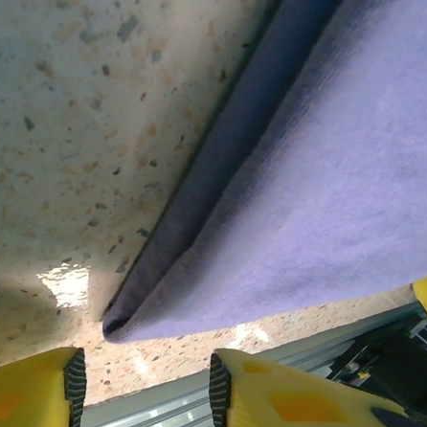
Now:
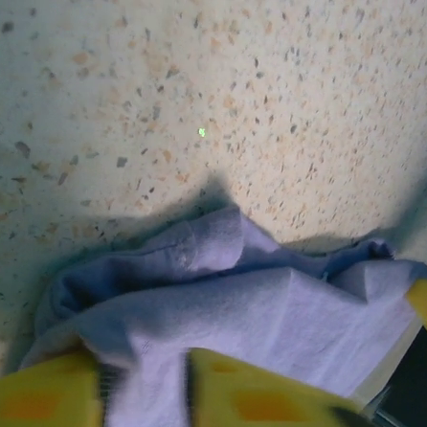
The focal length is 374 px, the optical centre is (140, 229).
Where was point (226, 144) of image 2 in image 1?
out of view
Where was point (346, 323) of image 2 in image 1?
out of view
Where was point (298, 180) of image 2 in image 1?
out of view
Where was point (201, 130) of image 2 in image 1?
out of view
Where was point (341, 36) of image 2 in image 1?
out of view
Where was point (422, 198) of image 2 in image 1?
out of view
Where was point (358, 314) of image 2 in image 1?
out of view
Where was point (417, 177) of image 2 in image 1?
out of view
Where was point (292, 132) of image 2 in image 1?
out of view
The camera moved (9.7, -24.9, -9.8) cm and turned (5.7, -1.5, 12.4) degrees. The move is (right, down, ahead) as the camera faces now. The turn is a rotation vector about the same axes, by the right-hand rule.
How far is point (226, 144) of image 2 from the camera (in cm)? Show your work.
Match in image 1: out of view, so can't triangulate
Estimated depth ≈ 11.4 cm
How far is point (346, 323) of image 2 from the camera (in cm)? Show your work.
Match in image 1: out of view, so can't triangulate
Estimated depth ≈ 20.1 cm
